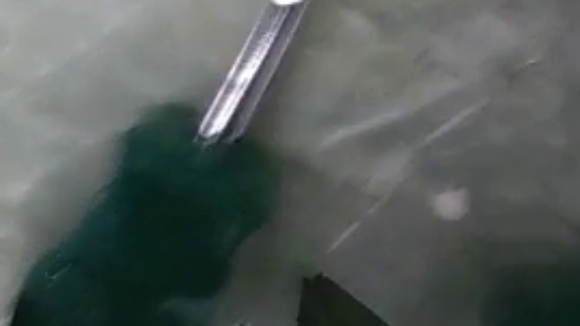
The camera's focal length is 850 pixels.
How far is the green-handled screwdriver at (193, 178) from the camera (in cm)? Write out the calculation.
Real span ~ 2.7 cm
Endpoints: (121, 145), (270, 213)
Apparent span = sqrt((270 - 121)**2 + (213 - 145)**2) = 164 px
Depth = focal length * real span / apparent span = 850 * 2.7 / 164 = 14.0 cm
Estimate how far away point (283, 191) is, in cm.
14.2
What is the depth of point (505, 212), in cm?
13.3
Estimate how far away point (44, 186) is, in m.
0.155
